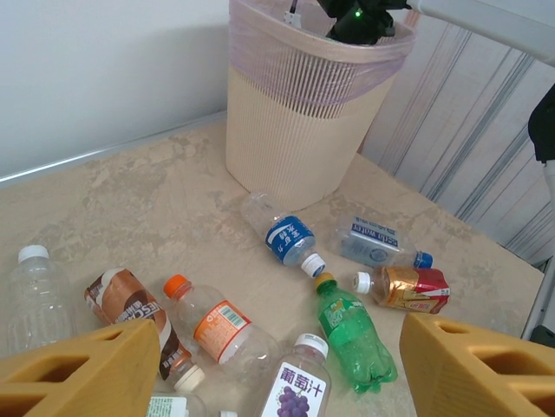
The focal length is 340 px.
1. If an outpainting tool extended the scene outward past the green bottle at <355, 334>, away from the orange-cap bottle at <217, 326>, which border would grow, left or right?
Right
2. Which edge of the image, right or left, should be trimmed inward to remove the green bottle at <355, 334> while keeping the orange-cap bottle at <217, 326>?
Right
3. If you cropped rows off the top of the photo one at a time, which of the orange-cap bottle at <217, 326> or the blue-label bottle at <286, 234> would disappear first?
The blue-label bottle
